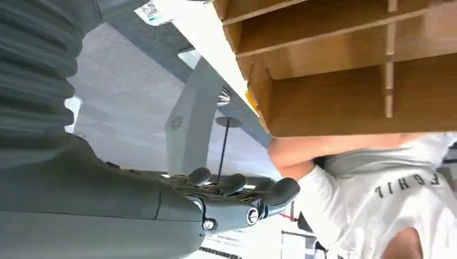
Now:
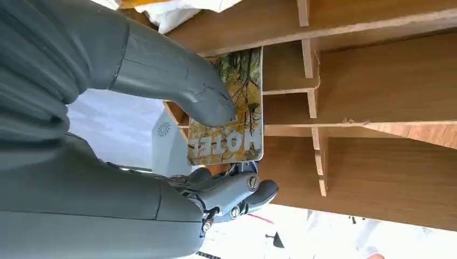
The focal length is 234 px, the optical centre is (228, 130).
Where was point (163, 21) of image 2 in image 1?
out of view
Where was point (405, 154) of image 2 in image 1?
out of view
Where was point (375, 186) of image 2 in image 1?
[448, 100]
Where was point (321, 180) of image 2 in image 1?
[389, 96]
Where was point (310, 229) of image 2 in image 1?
[340, 206]
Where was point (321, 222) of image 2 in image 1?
[351, 199]
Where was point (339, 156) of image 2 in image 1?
[400, 79]
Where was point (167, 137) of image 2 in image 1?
[180, 131]
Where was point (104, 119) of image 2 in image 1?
[117, 124]
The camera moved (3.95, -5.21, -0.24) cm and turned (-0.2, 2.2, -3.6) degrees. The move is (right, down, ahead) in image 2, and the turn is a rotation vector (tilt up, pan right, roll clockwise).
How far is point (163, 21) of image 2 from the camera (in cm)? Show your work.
Match in image 1: out of view, so can't triangulate
Depth by eye ~ 13.4 cm
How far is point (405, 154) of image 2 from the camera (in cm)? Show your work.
Match in image 1: out of view, so can't triangulate
Depth by eye ~ 16.8 cm
